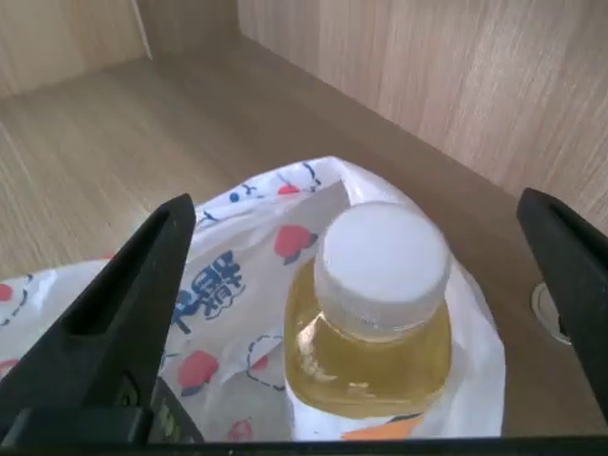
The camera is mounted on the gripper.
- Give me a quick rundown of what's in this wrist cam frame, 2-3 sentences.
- A small clear bottle of yellowish liquid with a white cap sits on a white plastic bag printed with red and blue designs. The bag is on a brown wood-look surface with lighter wood-grain panels behind it. Dark gripper fingers show at the left and right edges.
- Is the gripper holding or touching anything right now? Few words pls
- Doesn't look like it's holding anything
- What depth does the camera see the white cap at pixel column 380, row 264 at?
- 11.6 cm
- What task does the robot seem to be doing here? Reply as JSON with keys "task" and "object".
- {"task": "likely picking up or placing", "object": "bottle"}
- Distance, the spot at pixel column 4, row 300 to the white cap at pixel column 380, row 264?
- 19.3 cm
